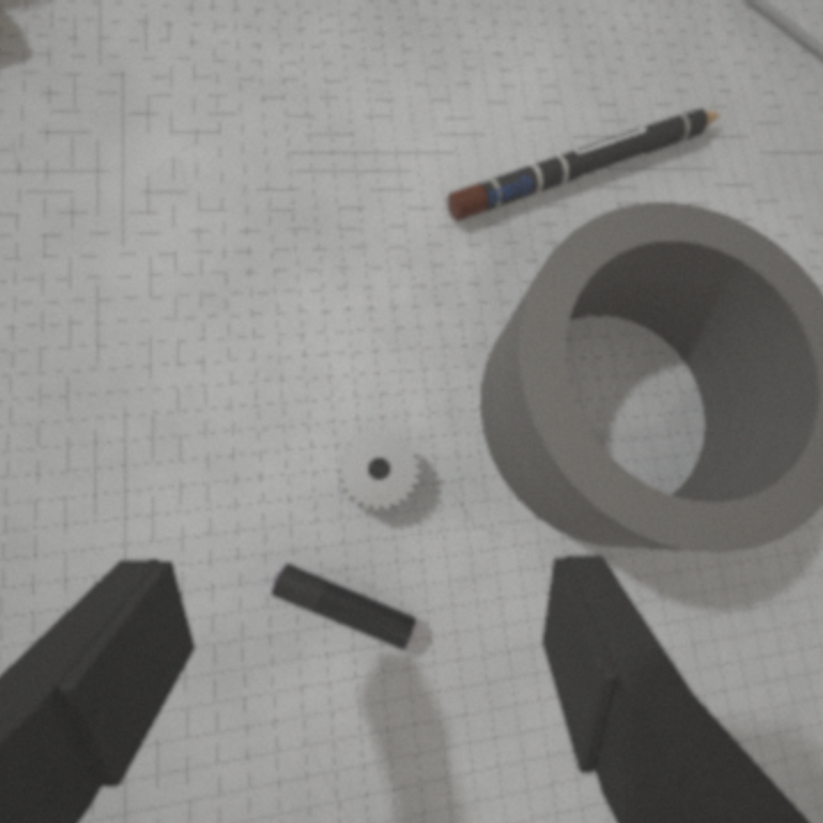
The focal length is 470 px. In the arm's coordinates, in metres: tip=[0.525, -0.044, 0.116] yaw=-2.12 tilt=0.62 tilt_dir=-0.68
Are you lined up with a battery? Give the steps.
Battery: at (343, 605)
Going straight down, the gripper lands at: (372, 573)
Gap right in the image ≈ -0.009 m
Gap up in the image ≈ -0.009 m
Image right, in the arm's axes = (cos(yaw), sin(yaw)) = (cos(-2.12), sin(-2.12)) = (-0.522, -0.853)
Image up, in the arm's axes = (-sin(yaw), cos(yaw)) = (0.853, -0.522)
Move = gap right × image right + gap up × image up = -0.009 × (-0.522, -0.853) + (-0.009) × (0.853, -0.522) = (-0.003, 0.012) m
Target = tip + move = (0.525, -0.044) + (-0.003, 0.012) = (0.522, -0.032) m
Length of the move = √((-0.003)² + 0.012²) = 0.012 m
Lined up (within 0.02 m)? 0.012 < 0.02, so yes
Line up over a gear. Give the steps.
Gear: at (378, 451)
Going straight down, the gripper lands at: (372, 573)
Gap right in the image ≈ 0.000 m
Gap up in the image ≈ 0.038 m
Image right, in the arm's axes = (cos(yaw), sin(yaw)) = (cos(-2.12), sin(-2.12)) = (-0.522, -0.853)
Image up, in the arm's axes = (-sin(yaw), cos(yaw)) = (0.853, -0.522)
Move = gap right × image right + gap up × image up = 0.000 × (-0.522, -0.853) + 0.038 × (0.853, -0.522) = (0.032, -0.020) m
Target = tip + move = (0.525, -0.044) + (0.032, -0.020) = (0.557, -0.064) m
Length of the move = √(0.032² + (-0.020)²) = 0.038 m
Lined up before the move (within 0.02 m)? 0.038 ≥ 0.02, so no
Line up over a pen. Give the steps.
Pen: at (575, 164)
Going straight down, the gripper lands at: (372, 573)
Gap right in the image ≈ 0.075 m
Gap up in the image ≈ 0.155 m
Image right, in the arm's axes = (cos(yaw), sin(yaw)) = (cos(-2.12), sin(-2.12)) = (-0.522, -0.853)
Image up, in the arm's axes = (-sin(yaw), cos(yaw)) = (0.853, -0.522)
Move = gap right × image right + gap up × image up = 0.075 × (-0.522, -0.853) + 0.155 × (0.853, -0.522) = (0.093, -0.145) m
Target = tip + move = (0.525, -0.044) + (0.093, -0.145) = (0.618, -0.189) m
Length of the move = √(0.093² + (-0.145)²) = 0.172 m
Lined up before the move (within 0.02 m)? 0.172 ≥ 0.02, so no
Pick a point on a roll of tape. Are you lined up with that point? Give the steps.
Roll of tape: at (734, 357)
Going straight down, the gripper lands at: (372, 573)
Gap right in the image ≈ 0.122 m
Gap up in the image ≈ 0.072 m
Image right, in the arm's axes = (cos(yaw), sin(yaw)) = (cos(-2.12), sin(-2.12)) = (-0.522, -0.853)
Image up, in the arm's axes = (-sin(yaw), cos(yaw)) = (0.853, -0.522)
Move = gap right × image right + gap up × image up = 0.122 × (-0.522, -0.853) + 0.072 × (0.853, -0.522) = (-0.002, -0.142) m
Target = tip + move = (0.525, -0.044) + (-0.002, -0.142) = (0.523, -0.186) m
Length of the move = √((-0.002)² + (-0.142)²) = 0.142 m
Lined up (within 0.02 m)? 0.142 ≥ 0.02, so no
